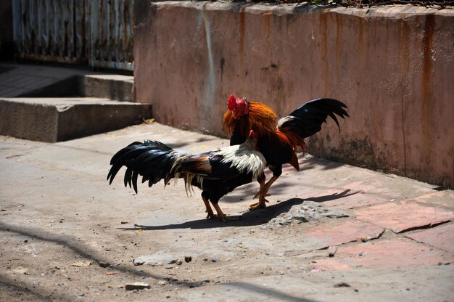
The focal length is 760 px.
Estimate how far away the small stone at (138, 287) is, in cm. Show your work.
Endpoints: (124, 287), (150, 285)
True span ≈ 16.4 cm
Span in pixels = √((150 − 124)² + (287 − 285)²) = 26 px
Distance from the camera = focal length × true span ÷ span in pixels = 760 × 16.4 ÷ 26 = 479.4 cm
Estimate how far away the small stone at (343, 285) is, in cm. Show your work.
Endpoints: (333, 286), (350, 285)
True span ≈ 10.0 cm
Span in pixels = √((350 − 333)² + (286 − 285)²) = 17 px
Distance from the camera = focal length × true span ÷ span in pixels = 760 × 10.0 ÷ 17 = 447.1 cm
